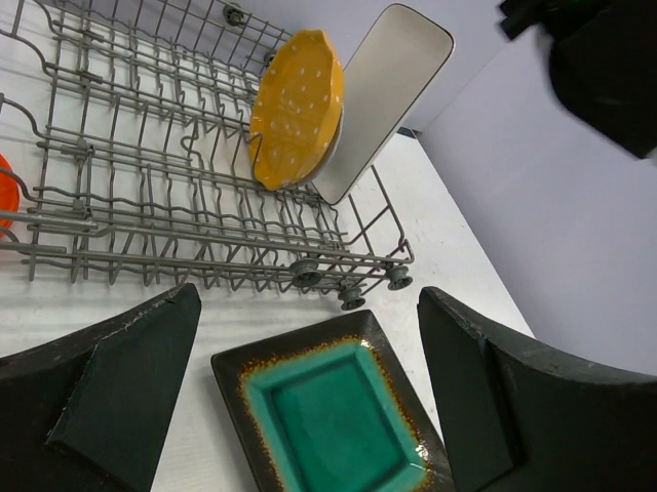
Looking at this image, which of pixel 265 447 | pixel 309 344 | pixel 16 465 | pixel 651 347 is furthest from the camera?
pixel 651 347

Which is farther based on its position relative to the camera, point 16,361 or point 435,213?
point 435,213

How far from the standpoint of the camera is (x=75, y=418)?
78 mm

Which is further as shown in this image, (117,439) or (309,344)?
(309,344)

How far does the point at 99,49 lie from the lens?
20.22 inches

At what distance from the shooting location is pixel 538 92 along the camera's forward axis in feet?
2.504

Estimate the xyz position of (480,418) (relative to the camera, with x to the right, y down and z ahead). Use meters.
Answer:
(0.036, 0.038, 0.090)

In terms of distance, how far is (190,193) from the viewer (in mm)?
463

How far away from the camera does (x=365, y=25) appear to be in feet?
2.294

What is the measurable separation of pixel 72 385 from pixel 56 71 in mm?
509

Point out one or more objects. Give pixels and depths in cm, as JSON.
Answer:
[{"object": "plate", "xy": [334, 415], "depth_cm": 39.1}]

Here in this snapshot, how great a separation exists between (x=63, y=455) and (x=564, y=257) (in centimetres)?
80.5

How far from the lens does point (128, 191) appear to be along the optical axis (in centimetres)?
41.7

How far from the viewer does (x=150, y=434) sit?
0.364 ft

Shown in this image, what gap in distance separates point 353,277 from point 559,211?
18.69 inches

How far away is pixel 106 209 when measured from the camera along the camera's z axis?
0.386 metres

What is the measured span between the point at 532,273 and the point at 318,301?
0.491 metres

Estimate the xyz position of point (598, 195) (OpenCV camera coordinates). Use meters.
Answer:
(0.474, -0.093, 0.679)
